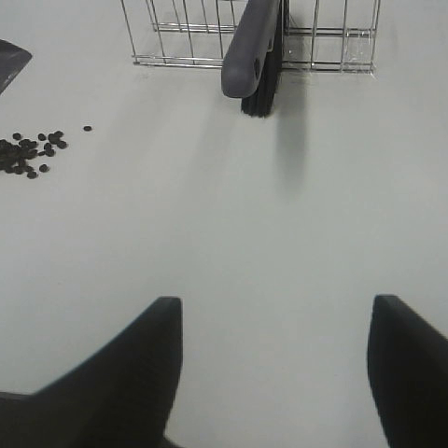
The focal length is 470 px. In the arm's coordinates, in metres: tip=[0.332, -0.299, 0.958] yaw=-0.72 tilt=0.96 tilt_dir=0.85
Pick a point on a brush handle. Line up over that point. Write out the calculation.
Brush handle: pixel (254, 33)
Going straight down, the gripper lands: below the picture
Error right in the picture: about -0.013 m
Error up in the picture: about 0.283 m
Picture right, in the arm's axes = (cos(yaw), sin(yaw)) = (cos(-0.72), sin(-0.72)) = (0.752, -0.659)
Picture up, in the arm's axes = (-sin(yaw), cos(yaw)) = (0.659, 0.752)
Move = error right * picture right + error up * picture up = -0.013 * (0.752, -0.659) + 0.283 * (0.659, 0.752) = (0.177, 0.221) m
Target = tip + move = (0.332, -0.299) + (0.177, 0.221) = (0.509, -0.078) m
Distance to move = sqrt(0.177^2 + 0.221^2) = 0.283 m
Lined up before the move (within 0.02 m)? 0.283 >= 0.02, so no
